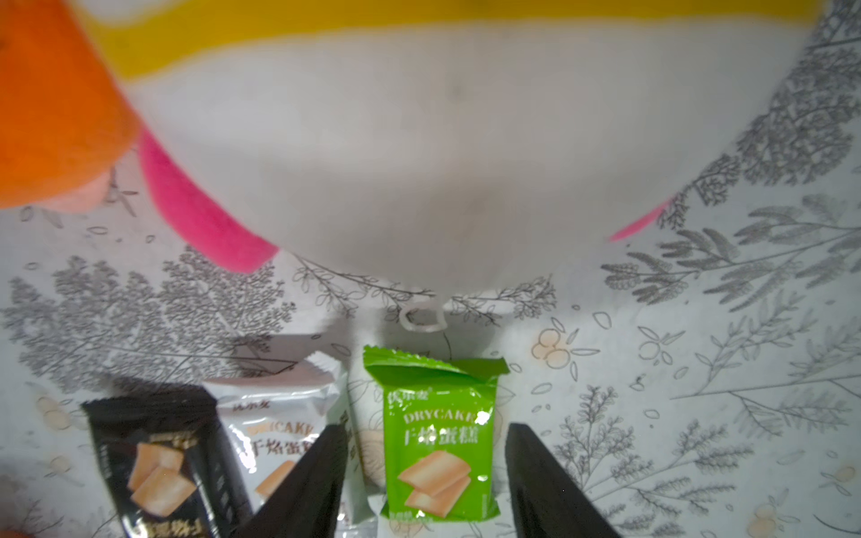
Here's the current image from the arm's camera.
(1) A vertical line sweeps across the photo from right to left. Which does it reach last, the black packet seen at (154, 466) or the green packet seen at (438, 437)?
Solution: The black packet
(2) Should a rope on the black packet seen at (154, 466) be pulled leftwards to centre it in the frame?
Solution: No
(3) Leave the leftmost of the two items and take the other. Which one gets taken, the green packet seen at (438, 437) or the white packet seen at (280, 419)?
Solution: The green packet
